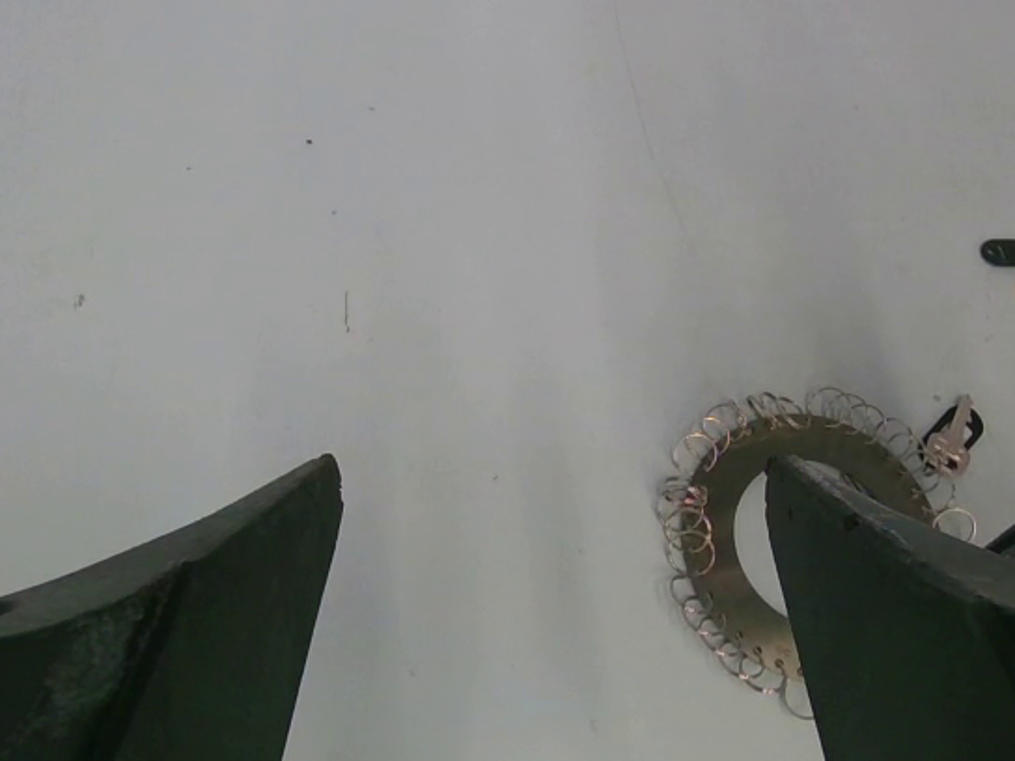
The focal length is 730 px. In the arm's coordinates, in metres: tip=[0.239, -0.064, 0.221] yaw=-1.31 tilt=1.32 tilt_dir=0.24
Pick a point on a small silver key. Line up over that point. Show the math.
Small silver key: at (948, 456)
Spot straight below the gripper: (511, 618)
Gap right in the picture ≈ 0.238 m
Gap up in the picture ≈ 0.089 m
Picture right, in the arm's axes = (cos(yaw), sin(yaw)) = (cos(-1.31), sin(-1.31)) = (0.258, -0.966)
Picture up, in the arm's axes = (-sin(yaw), cos(yaw)) = (0.966, 0.258)
Move = gap right × picture right + gap up × picture up = 0.238 × (0.258, -0.966) + 0.089 × (0.966, 0.258) = (0.147, -0.207) m
Target = tip + move = (0.239, -0.064) + (0.147, -0.207) = (0.386, -0.271) m
Distance to move = √(0.147² + (-0.207)²) = 0.254 m
Lined up already (within 0.02 m)? 0.254 ≥ 0.02, so no
